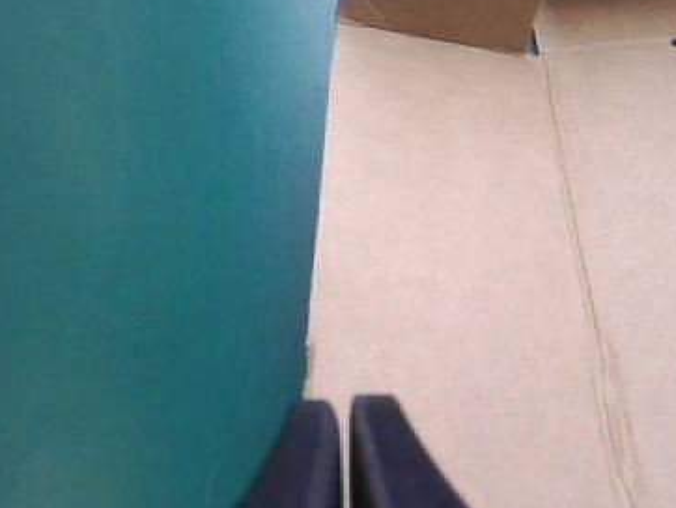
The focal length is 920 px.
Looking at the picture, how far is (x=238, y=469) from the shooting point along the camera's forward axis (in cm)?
30.1

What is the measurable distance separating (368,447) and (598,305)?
0.241m

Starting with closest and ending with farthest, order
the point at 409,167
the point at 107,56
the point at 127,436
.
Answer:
the point at 127,436 < the point at 409,167 < the point at 107,56

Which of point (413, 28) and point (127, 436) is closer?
point (127, 436)

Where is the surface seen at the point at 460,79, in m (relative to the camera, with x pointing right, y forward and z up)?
(0.057, 0.428, 0.081)

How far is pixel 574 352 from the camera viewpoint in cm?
31.3

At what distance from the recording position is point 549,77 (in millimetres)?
420

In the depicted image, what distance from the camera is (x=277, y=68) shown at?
45.9cm

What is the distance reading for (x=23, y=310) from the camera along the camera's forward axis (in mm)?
366

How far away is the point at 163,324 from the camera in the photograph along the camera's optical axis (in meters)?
0.350

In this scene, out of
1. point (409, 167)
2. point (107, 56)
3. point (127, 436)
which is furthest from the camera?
point (107, 56)

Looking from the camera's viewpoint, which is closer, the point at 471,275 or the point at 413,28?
the point at 471,275

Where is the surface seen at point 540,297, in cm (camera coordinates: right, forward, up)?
(7.2, 33.1, -1.6)

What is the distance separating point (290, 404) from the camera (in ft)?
1.036

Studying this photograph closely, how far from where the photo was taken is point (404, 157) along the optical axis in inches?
15.51

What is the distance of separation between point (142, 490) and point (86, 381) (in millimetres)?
53

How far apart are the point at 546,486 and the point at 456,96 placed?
19.8 cm

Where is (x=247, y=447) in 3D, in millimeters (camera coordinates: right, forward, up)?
(-30, 306, -64)

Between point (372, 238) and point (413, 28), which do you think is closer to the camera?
point (372, 238)

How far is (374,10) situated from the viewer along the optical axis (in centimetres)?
44.2

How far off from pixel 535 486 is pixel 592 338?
2.37 inches

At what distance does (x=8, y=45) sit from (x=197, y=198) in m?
0.192

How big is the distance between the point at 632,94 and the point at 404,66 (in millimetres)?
105
